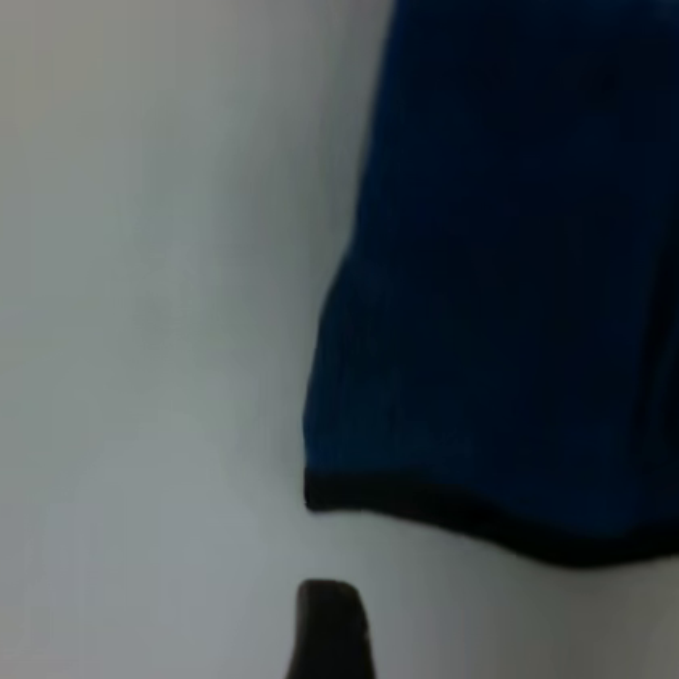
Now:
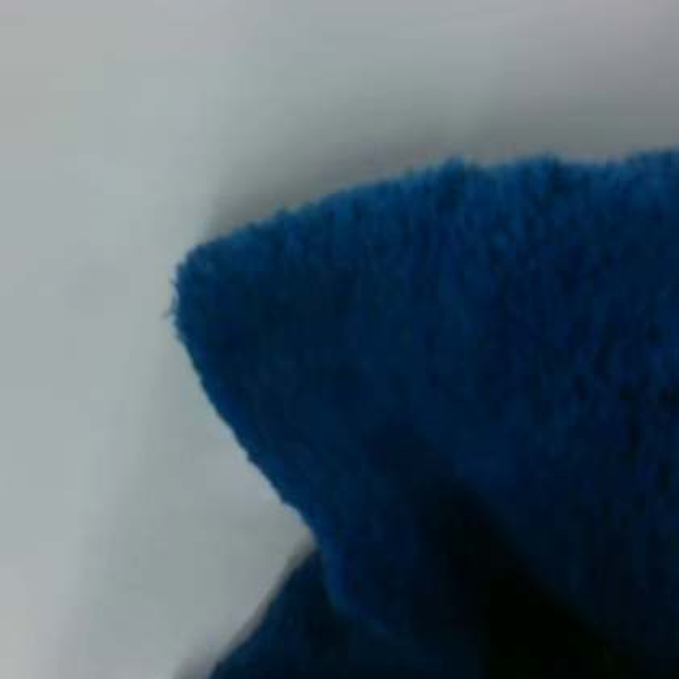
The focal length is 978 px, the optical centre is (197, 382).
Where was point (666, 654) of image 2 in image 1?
on the gripper
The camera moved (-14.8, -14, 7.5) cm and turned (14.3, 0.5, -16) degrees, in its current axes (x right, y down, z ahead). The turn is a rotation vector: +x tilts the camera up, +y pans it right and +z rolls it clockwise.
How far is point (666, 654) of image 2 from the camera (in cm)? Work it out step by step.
Match in image 1: it moves with the camera, so can't triangulate
Estimated depth ~ 11.2 cm
